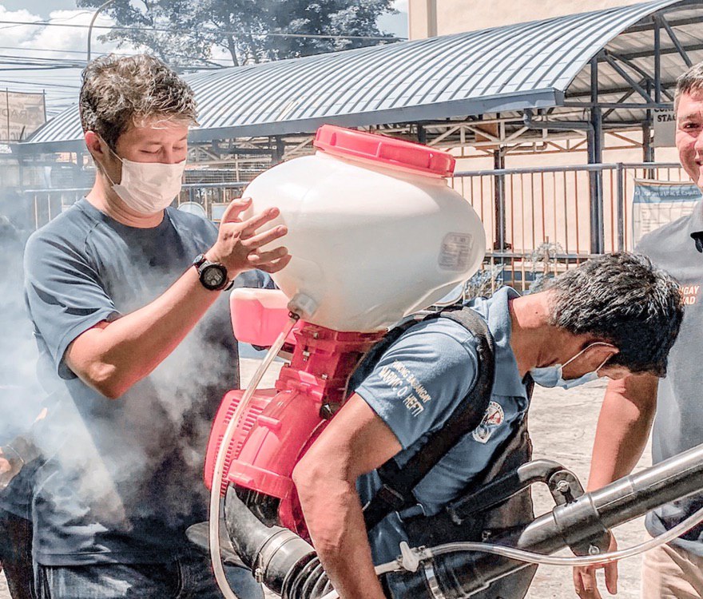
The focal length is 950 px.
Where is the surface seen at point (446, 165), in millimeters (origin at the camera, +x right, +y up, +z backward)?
(169, 236, -1675)

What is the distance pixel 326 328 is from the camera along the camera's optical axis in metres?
1.71

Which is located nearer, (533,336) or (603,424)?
(533,336)

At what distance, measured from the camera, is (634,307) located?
1678 mm

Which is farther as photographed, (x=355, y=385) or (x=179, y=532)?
(x=179, y=532)

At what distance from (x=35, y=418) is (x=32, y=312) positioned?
1.70 ft

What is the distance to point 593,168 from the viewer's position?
8.99 m

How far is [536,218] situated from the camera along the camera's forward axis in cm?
1477

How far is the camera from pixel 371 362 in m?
1.64

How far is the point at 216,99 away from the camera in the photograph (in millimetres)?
15305

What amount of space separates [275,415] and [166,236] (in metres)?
0.66

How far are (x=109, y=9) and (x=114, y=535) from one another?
42.3ft

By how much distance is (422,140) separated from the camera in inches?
540

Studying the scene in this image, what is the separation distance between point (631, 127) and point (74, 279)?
14.0 meters

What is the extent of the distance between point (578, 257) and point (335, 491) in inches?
341

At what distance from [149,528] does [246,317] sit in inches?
19.0

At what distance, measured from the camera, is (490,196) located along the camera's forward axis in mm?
11977

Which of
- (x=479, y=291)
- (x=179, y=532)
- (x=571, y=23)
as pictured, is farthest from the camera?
(x=571, y=23)

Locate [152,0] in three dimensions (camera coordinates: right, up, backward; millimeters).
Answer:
(-2509, 3766, -11930)

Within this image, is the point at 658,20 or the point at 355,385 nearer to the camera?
the point at 355,385

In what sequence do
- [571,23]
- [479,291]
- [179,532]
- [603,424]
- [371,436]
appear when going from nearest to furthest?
[371,436] < [179,532] < [603,424] < [479,291] < [571,23]

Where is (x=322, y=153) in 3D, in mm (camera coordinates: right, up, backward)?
(-53, 267, -1736)

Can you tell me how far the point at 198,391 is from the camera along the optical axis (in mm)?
2086
